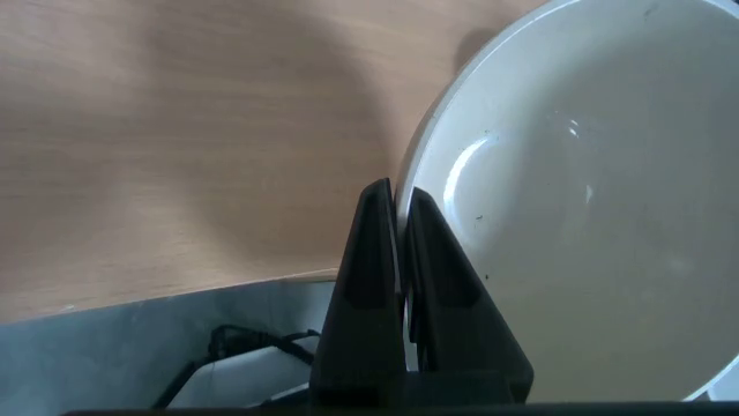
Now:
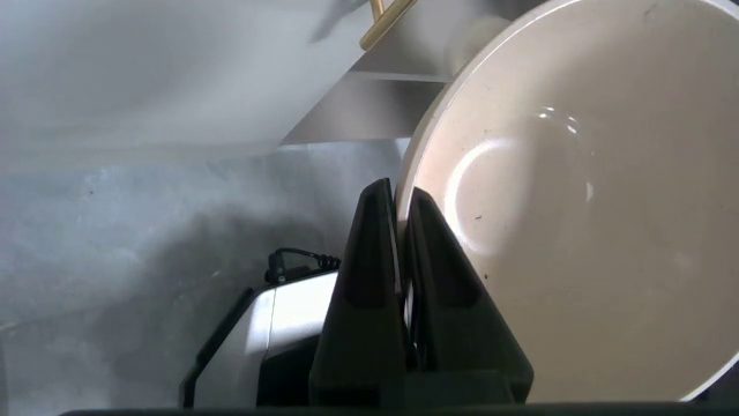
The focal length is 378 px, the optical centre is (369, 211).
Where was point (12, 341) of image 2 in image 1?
out of view
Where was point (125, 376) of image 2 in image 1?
out of view
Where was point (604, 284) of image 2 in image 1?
out of view
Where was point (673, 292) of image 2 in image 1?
out of view
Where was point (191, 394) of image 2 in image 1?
out of view
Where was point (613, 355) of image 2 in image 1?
out of view
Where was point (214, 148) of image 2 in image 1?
hidden
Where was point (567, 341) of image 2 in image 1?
out of view
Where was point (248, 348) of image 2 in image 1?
out of view
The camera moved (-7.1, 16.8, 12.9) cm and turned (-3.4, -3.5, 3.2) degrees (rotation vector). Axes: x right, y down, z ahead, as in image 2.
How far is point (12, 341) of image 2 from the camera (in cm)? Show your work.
In image 1: out of view, so can't triangulate
Depth ≈ 58.9 cm
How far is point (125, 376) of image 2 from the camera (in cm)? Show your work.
In image 1: out of view, so can't triangulate
Depth ≈ 66.8 cm
